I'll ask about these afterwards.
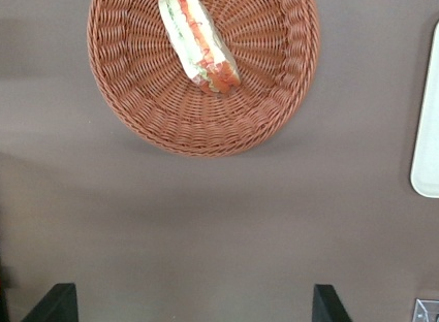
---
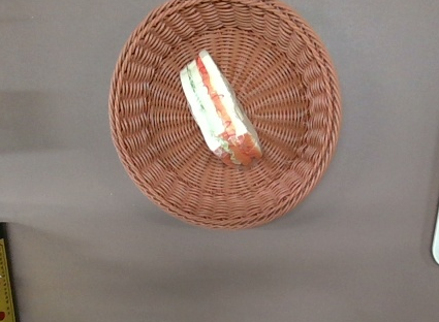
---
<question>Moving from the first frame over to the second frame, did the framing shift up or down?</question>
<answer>Up.</answer>
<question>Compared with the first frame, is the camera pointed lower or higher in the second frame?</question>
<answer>Higher.</answer>
